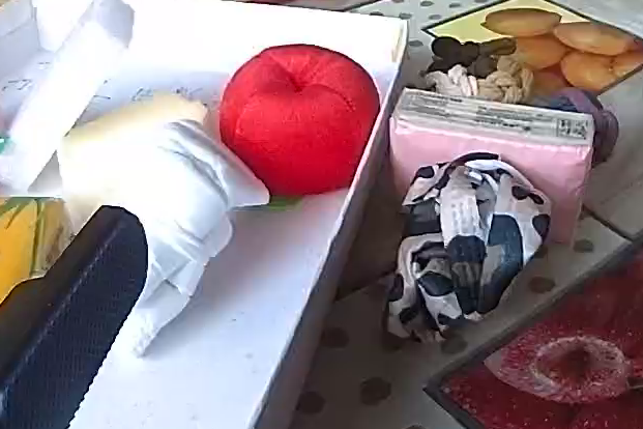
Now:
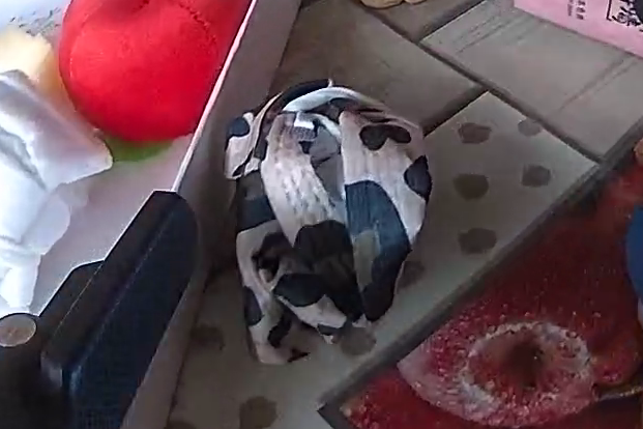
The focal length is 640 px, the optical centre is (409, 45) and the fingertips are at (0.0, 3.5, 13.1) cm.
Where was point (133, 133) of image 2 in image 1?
[284, 183]
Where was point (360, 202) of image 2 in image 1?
[499, 228]
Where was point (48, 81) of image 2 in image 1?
[212, 133]
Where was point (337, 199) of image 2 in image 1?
[484, 224]
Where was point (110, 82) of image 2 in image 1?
[275, 141]
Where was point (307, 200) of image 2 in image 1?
[465, 219]
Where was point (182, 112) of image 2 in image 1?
[334, 173]
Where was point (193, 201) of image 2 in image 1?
[346, 232]
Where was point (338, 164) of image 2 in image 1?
[492, 204]
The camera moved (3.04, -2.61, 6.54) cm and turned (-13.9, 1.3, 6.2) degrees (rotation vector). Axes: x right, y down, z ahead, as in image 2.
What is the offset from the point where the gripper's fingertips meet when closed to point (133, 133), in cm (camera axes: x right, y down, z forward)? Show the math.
Match in image 1: (284, 183)
Lens distortion: too large to triangulate
Depth ≈ 17.9 cm
Right of the camera ≈ -8.4 cm
Down from the camera ≈ 2.7 cm
Offset = (right, down, depth) - fingertips = (-8.4, 2.7, 17.9) - (0.0, 3.5, 13.1) = (-8.4, -0.8, 4.8) cm
Between the fingers? no
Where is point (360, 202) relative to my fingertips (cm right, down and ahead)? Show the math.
Match in image 1: (499, 228)
Lens distortion: small
Corrected for the turn = (499, 228) rotated by (13.9, -1.3, -6.2) degrees = (491, 59)
Shift in y = 59 - 202 = -143 px
Pixels from centre = 59 - 45 = 14 px
Depth = (focal length * move down - pixels from centre * move ahead) / shift = (640 * (-2.61) - 14 * 6.54) / (-143) = (-1670.4 - 91.56) / (-143) = -1761.96 / (-143) = 12.3 cm
Right of the camera = (x - centre x) * depth / focal length = (360 - 409) * 12.3 / 640 = -0.9 cm
Down from the camera = (y - centre y) * depth / focal length = (202 - 45) * 12.3 / 640 = 3.0 cm
Offset = (right, down, depth) - fingertips = (-0.9, 3.0, 12.3) - (0.0, 3.5, 13.1) = (-0.9, -0.5, -0.8) cm
Between the fingers? yes
